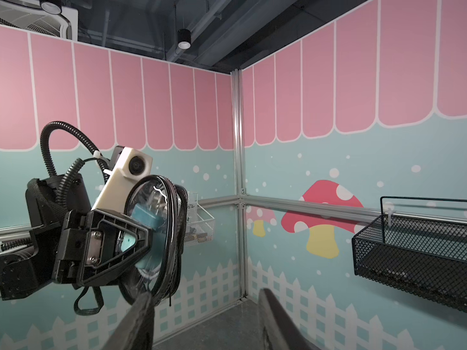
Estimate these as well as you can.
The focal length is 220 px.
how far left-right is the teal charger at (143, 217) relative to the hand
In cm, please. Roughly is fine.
Left by 5cm
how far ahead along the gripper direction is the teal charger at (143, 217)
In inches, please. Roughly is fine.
4in
